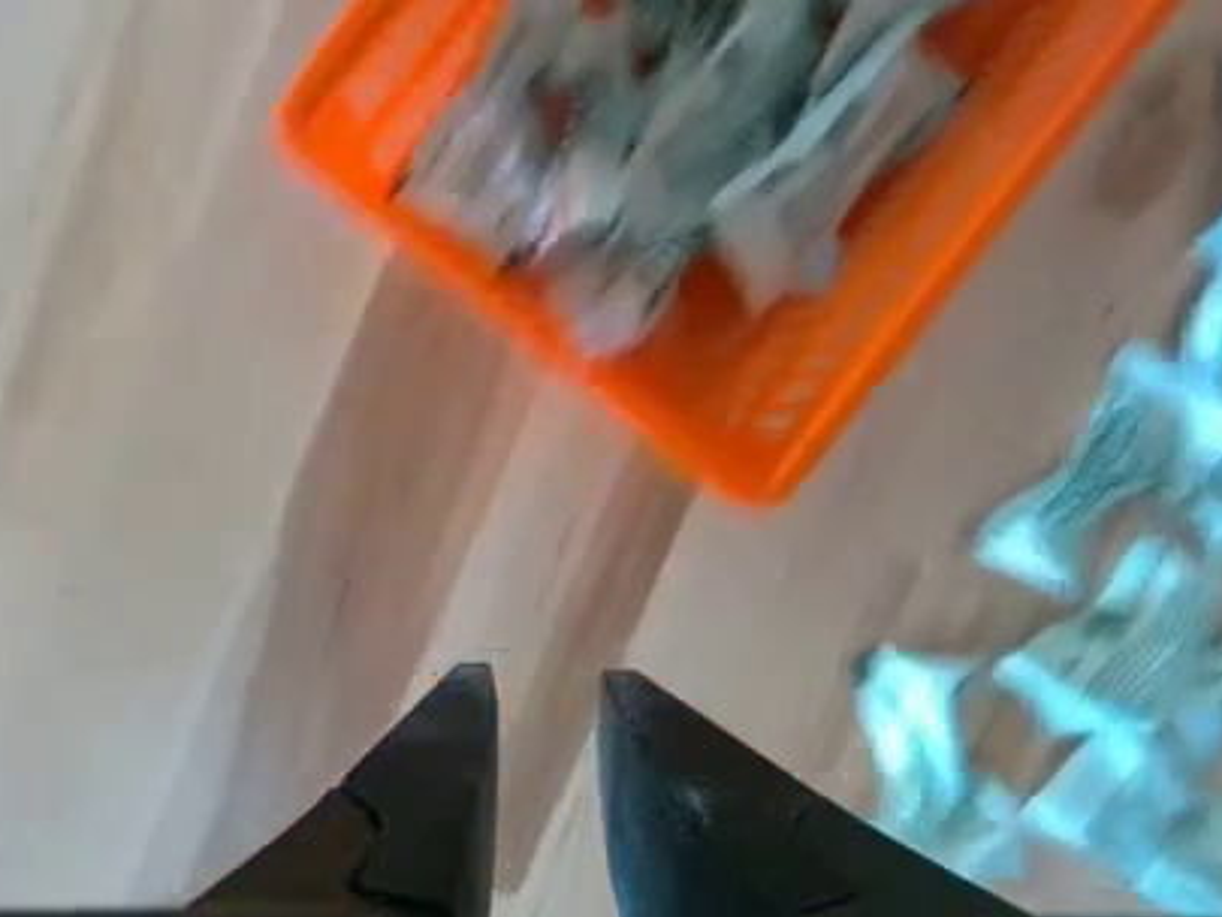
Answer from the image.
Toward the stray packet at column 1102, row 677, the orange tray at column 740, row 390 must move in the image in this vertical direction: down.
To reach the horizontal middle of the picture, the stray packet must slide left.
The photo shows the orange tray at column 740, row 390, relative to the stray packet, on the left.
